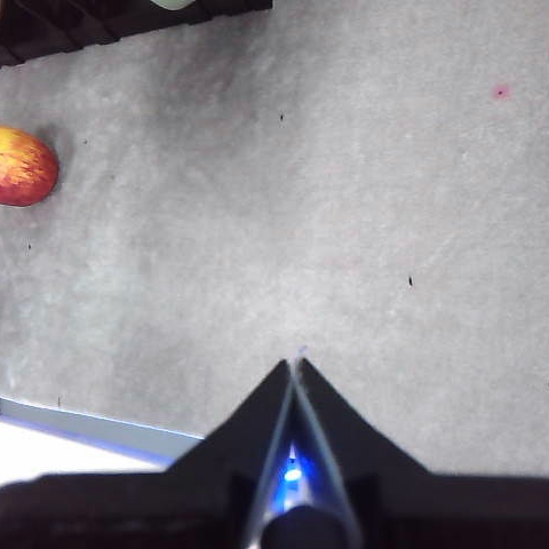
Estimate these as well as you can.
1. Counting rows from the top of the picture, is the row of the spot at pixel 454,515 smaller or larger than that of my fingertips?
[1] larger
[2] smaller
1
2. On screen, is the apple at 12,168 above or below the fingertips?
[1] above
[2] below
1
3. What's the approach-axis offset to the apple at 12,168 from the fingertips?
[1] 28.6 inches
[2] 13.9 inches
2
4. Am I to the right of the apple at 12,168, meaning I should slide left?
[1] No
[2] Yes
2
